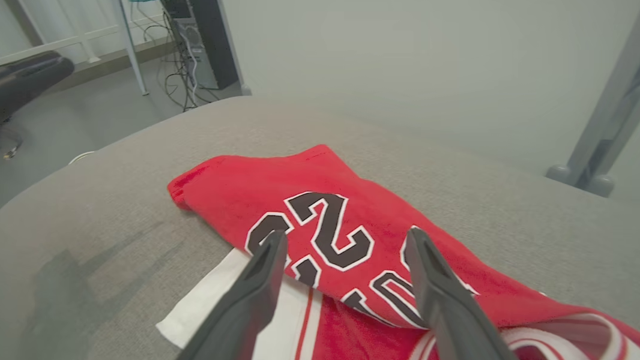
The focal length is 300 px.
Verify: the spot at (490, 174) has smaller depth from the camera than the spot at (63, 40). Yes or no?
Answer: yes
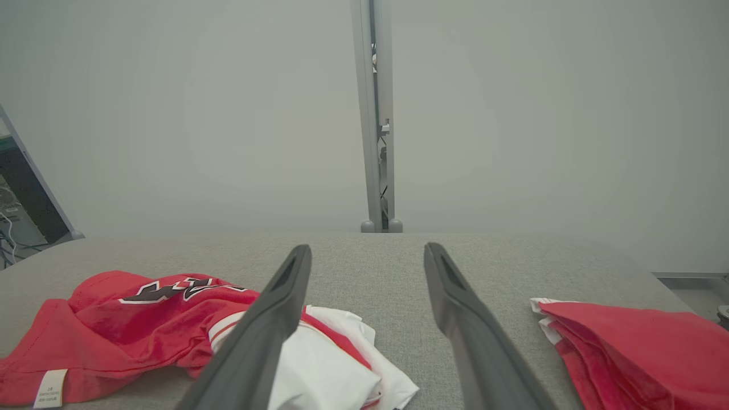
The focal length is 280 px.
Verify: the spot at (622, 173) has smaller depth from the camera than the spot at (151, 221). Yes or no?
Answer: yes
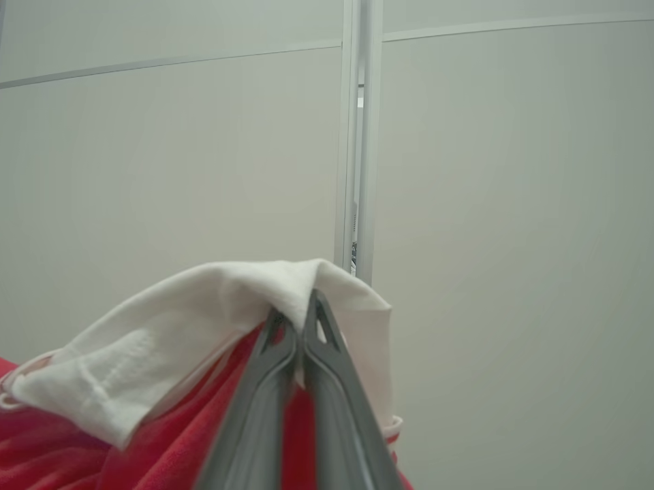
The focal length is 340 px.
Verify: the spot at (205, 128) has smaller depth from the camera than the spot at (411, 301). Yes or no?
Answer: no
